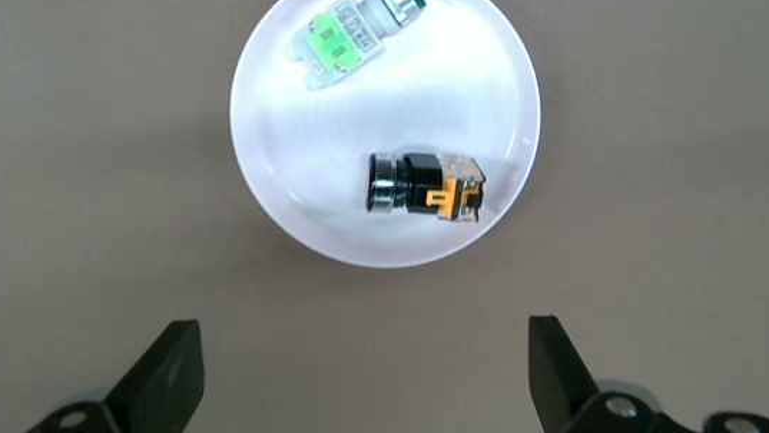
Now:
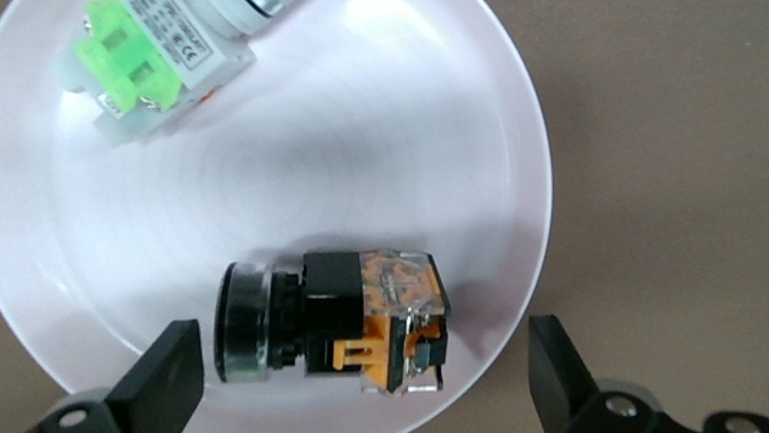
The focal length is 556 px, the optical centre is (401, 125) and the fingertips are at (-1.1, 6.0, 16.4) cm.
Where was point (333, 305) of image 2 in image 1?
[428, 174]
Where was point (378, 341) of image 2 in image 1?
[449, 192]
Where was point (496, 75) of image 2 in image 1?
[514, 64]
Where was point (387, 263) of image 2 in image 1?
[450, 159]
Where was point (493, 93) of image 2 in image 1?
[512, 75]
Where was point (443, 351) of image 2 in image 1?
[480, 201]
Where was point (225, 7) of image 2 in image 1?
[383, 20]
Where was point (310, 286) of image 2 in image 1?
[415, 164]
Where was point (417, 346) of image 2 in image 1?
[467, 198]
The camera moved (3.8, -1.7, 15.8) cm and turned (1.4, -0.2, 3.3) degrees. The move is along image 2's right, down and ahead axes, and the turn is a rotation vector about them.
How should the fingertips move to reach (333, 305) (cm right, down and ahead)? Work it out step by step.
Match in image 1: (428, 174)
Lens distortion: small
Corrected for the turn = (428, 174) rotated by (-1.4, 0.2, -3.3) degrees = (433, 186)
Parallax in y = 186 - 305 = -119 px
Pixels from centre = 186 - 125 = 61 px
Depth = (focal length * move down - pixels from centre * move ahead) / parallax = (556 * (-1.7) - 61 * 15.8) / (-119) = (-945.2 - 963.8) / (-119) = -1909 / (-119) = 16.0 cm
Right of the camera = (x - centre x) * depth / focal length = (333 - 401) * 16.0 / 556 = -2.0 cm
Down from the camera = (y - centre y) * depth / focal length = (305 - 125) * 16.0 / 556 = 5.2 cm
From the fingertips = (right, down, depth) - fingertips = (-2.0, 5.2, 16.0) - (-1.1, 6.0, 16.4) = (-0.9, -0.8, -0.4) cm
Between the fingers? yes
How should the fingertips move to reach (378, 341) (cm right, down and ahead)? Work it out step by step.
Match in image 1: (449, 192)
Lens distortion: small
Corrected for the turn = (449, 192) rotated by (-1.4, 0.2, -3.3) degrees = (455, 203)
Parallax in y = 203 - 341 = -138 px
Pixels from centre = 203 - 125 = 78 px
Depth = (focal length * move down - pixels from centre * move ahead) / parallax = (556 * (-1.7) - 78 * 15.8) / (-138) = (-945.2 - 1232.4) / (-138) = -2177.6 / (-138) = 15.8 cm
Right of the camera = (x - centre x) * depth / focal length = (378 - 401) * 15.8 / 556 = -0.7 cm
Down from the camera = (y - centre y) * depth / focal length = (341 - 125) * 15.8 / 556 = 6.1 cm
From the fingertips = (right, down, depth) - fingertips = (-0.7, 6.1, 15.8) - (-1.1, 6.0, 16.4) = (0.4, 0.1, -0.6) cm
Between the fingers? yes
